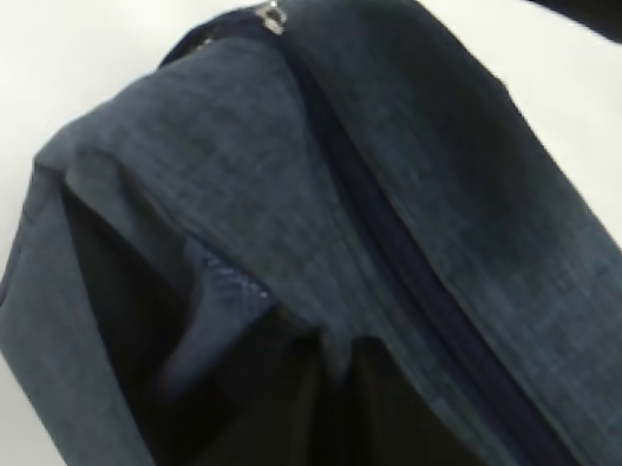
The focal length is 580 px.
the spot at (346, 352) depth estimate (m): 0.107
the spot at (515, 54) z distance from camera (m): 0.387
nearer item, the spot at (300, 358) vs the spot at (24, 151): spot at (300, 358)
